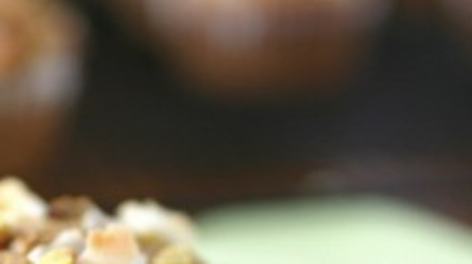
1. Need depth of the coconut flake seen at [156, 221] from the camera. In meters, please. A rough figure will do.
0.32 meters.
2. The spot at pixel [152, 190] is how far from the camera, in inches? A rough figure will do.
19 inches.
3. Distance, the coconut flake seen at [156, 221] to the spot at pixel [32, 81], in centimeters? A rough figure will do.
15 centimeters.
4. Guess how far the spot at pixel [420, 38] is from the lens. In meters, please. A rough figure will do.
0.67 meters.
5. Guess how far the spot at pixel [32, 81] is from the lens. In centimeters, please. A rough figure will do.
46 centimeters.
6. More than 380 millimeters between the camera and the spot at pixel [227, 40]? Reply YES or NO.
YES.
